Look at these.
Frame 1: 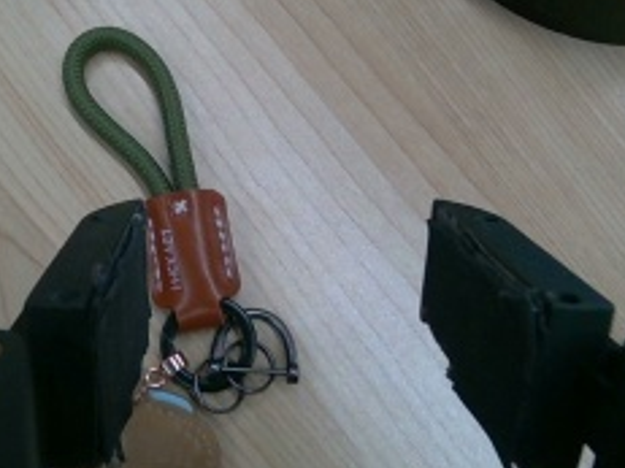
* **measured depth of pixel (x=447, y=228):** 3.8 inches
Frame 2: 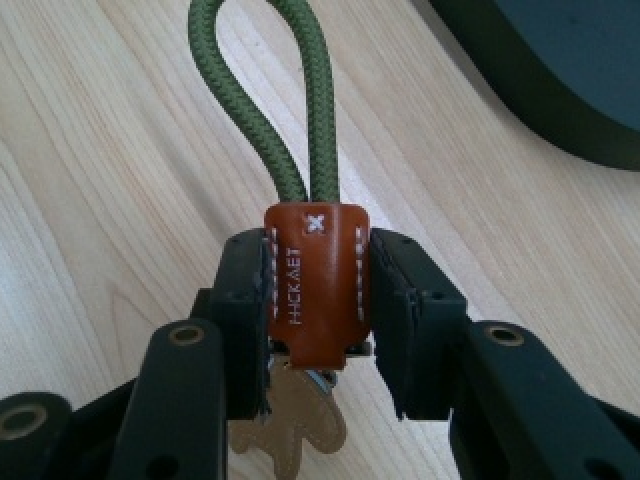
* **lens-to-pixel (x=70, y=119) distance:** 6.9 inches
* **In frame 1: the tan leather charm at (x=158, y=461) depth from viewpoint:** 6.2 inches
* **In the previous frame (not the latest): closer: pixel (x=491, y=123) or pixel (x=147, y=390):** pixel (x=147, y=390)
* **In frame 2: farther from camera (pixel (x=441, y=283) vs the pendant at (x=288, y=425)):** the pendant at (x=288, y=425)
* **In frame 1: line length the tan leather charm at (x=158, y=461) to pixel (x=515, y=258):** 4.6 inches
